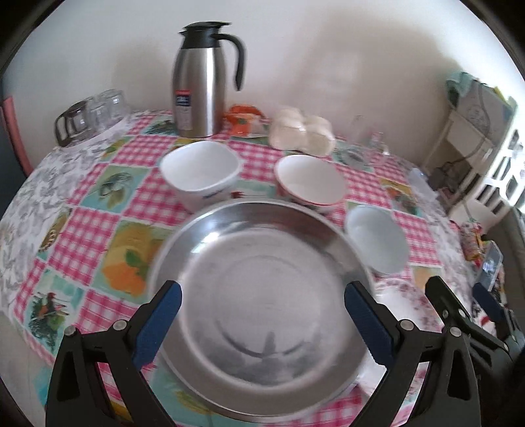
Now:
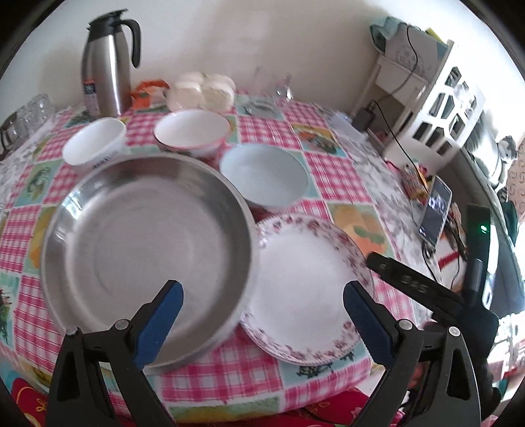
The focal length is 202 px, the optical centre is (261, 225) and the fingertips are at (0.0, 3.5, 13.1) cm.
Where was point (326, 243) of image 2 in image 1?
[410, 304]
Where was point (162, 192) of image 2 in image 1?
[287, 245]
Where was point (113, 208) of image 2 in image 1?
[234, 250]
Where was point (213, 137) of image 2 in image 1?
[337, 196]
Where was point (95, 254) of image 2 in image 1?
[214, 298]
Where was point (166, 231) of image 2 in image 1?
[294, 287]
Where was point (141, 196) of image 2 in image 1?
[265, 244]
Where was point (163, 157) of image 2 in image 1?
[299, 211]
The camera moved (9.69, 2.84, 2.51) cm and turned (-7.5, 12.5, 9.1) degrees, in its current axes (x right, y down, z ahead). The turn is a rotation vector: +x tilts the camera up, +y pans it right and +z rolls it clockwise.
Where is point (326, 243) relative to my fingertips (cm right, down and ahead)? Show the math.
Same point in image 1: (410, 304)
Lens distortion: too large to triangulate
Estimated depth: about 25.9 cm
Right of the camera: about 8.7 cm
Down from the camera: about 2.3 cm
From the fingertips = (right, down, depth) - fingertips = (8.7, 2.3, 25.9) - (0.0, 3.5, 13.1) = (8.7, -1.2, 12.8) cm
If I closed now, would that point be between the fingertips? no
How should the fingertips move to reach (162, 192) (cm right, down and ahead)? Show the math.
Same point in image 1: (287, 245)
Lens distortion: too large to triangulate
Estimated depth: about 21.6 cm
Right of the camera: about -11.8 cm
Down from the camera: about -4.0 cm
From the fingertips = (right, down, depth) - fingertips = (-11.8, -4.0, 21.6) - (0.0, 3.5, 13.1) = (-11.8, -7.5, 8.5) cm
If I closed now, would that point be between the fingertips? no
